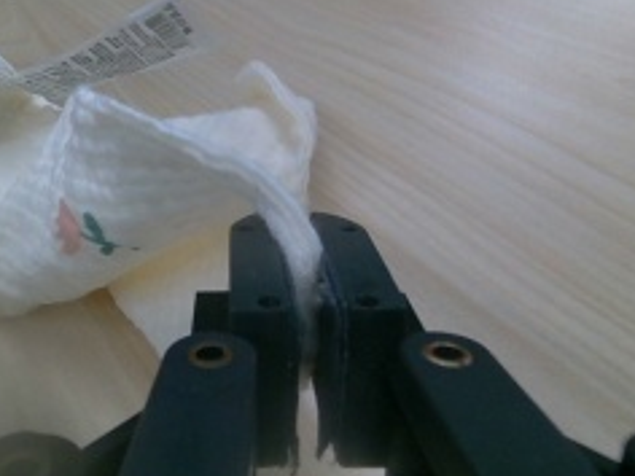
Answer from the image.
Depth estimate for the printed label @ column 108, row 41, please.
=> approx. 35.1 cm
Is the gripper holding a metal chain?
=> No, the gripper is holding a piece of cloth.
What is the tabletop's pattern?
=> It has a streaky wood-grain pattern.
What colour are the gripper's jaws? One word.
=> Black
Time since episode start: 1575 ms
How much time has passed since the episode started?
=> 1575 ms
